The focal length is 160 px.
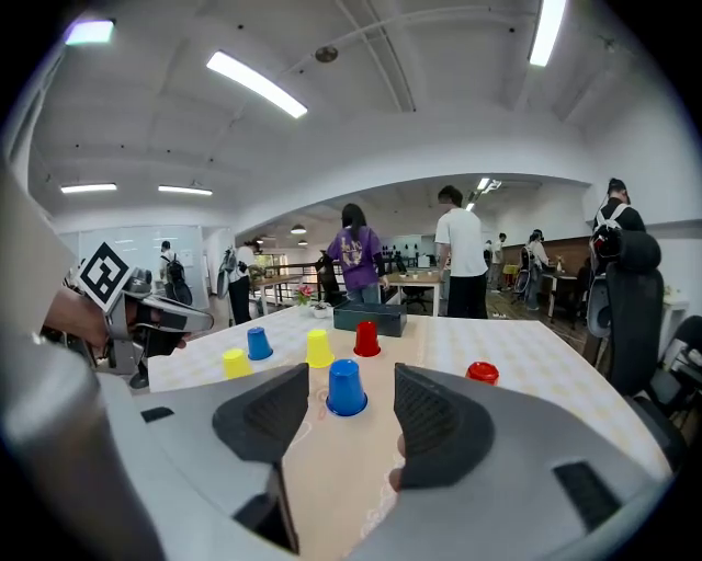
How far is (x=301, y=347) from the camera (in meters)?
0.46

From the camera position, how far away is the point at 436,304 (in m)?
1.68

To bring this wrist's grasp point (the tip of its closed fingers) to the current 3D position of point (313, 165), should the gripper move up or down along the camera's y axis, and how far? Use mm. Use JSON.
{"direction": "up", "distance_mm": 2238}

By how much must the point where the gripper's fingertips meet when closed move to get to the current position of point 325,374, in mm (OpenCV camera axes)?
(-51, 143, 233)

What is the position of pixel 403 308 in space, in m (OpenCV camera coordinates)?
(0.179, 0.078, 0.557)

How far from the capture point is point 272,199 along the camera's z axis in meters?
3.20

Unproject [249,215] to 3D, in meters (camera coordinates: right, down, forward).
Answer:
(-2.623, -1.823, 3.675)

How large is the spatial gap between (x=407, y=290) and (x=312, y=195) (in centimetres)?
249.6

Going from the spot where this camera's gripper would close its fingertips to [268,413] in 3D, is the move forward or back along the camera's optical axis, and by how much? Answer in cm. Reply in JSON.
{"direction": "back", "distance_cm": 4.1}

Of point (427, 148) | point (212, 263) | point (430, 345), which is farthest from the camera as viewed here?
point (212, 263)

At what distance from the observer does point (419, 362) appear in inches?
13.99

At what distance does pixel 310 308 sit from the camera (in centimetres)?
71.6

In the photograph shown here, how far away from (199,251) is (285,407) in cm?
497.4

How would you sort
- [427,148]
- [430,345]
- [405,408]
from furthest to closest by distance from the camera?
[427,148], [430,345], [405,408]

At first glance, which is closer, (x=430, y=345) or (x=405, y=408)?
(x=405, y=408)

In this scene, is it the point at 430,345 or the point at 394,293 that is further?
the point at 394,293

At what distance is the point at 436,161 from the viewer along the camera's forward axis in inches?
68.28

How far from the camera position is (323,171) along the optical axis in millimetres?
2524

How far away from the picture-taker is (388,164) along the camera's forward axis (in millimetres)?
2031

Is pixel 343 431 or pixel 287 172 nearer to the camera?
pixel 343 431

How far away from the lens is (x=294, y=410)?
0.09 m

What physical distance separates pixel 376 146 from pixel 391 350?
280.4cm

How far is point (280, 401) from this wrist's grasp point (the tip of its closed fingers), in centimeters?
4.6

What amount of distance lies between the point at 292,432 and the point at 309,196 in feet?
10.67

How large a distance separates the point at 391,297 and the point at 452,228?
2045 mm

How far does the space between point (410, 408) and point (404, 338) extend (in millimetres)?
429

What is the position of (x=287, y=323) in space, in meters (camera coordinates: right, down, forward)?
(-0.266, 0.158, 0.657)
